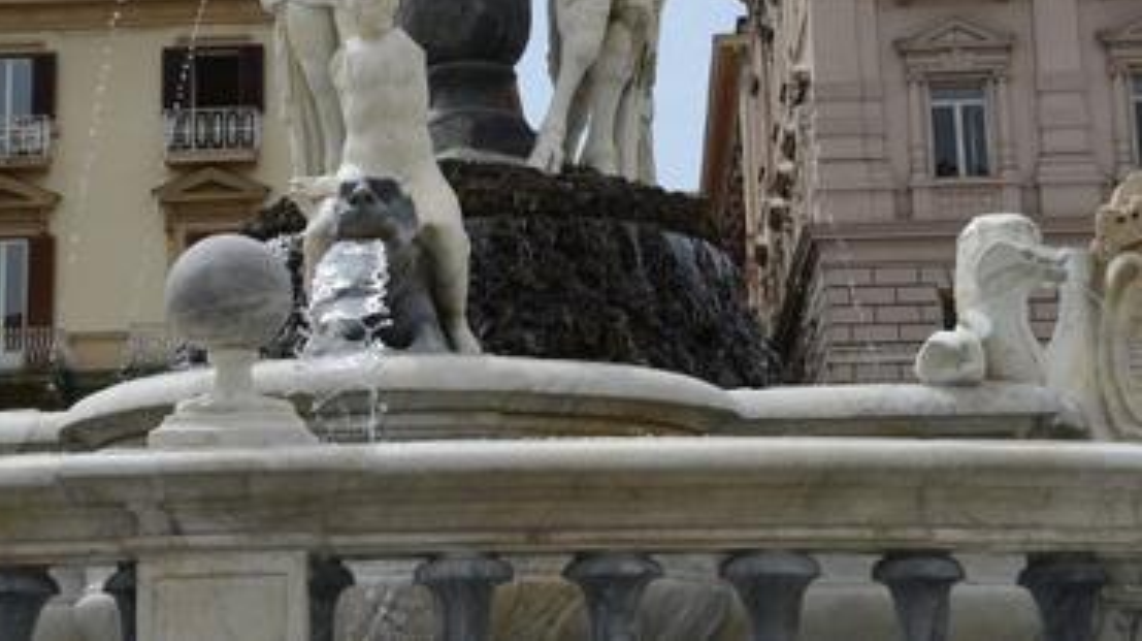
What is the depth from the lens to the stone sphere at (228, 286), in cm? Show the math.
Edge pixels: (164, 292), (293, 292)
Actual size parallel to the image plane: about 32.9 cm
Size in the image = 293 - 164 = 129 px
Focal length: about 2610 px
Distance from the camera = focal length * actual size / size in the image = 2610 * 32.9 / 129 = 665.7 cm
